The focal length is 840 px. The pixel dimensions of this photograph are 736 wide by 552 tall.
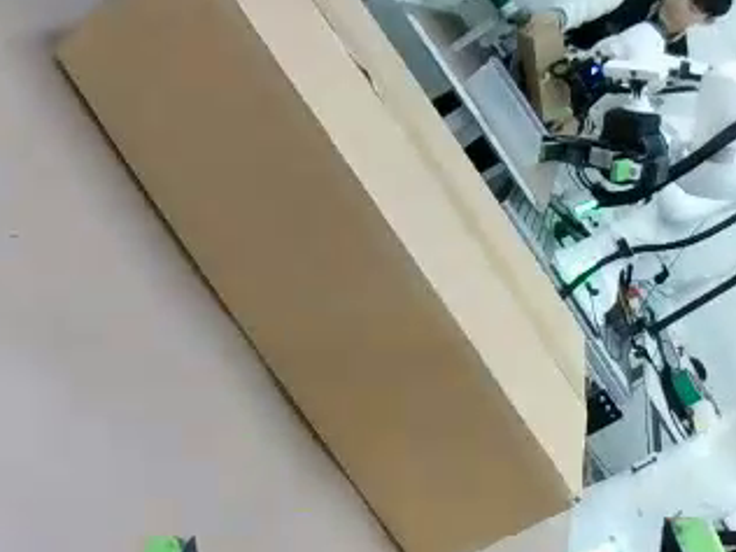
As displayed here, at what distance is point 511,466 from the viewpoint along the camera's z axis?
1.372ft

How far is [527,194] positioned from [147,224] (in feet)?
5.520

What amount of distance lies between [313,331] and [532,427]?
120 millimetres

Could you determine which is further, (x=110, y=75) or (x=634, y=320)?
(x=634, y=320)

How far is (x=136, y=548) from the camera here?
0.297 m

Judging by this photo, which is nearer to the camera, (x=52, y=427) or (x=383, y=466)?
(x=52, y=427)

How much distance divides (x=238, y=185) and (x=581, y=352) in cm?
29.8

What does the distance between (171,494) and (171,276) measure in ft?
0.401

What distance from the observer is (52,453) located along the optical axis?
0.289 m

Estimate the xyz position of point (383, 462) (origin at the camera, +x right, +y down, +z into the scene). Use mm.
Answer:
(8, 97, 434)

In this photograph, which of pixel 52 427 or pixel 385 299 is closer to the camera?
pixel 52 427

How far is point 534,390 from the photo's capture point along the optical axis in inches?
17.64

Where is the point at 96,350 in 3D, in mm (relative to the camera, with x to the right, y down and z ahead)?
(-113, 31, 338)

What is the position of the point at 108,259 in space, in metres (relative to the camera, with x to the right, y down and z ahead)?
(-0.119, -0.008, 0.376)

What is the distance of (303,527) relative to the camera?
39.0cm

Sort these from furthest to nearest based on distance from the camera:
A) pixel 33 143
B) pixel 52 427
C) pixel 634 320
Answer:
pixel 634 320 → pixel 33 143 → pixel 52 427

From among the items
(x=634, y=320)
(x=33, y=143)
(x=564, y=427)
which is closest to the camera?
(x=33, y=143)

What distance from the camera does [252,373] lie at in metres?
0.424

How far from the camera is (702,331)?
131.45 inches

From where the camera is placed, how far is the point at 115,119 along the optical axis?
0.420 m

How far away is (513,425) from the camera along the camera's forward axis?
1.350 feet

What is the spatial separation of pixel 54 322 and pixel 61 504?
80 mm

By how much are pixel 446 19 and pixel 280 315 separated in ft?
6.219
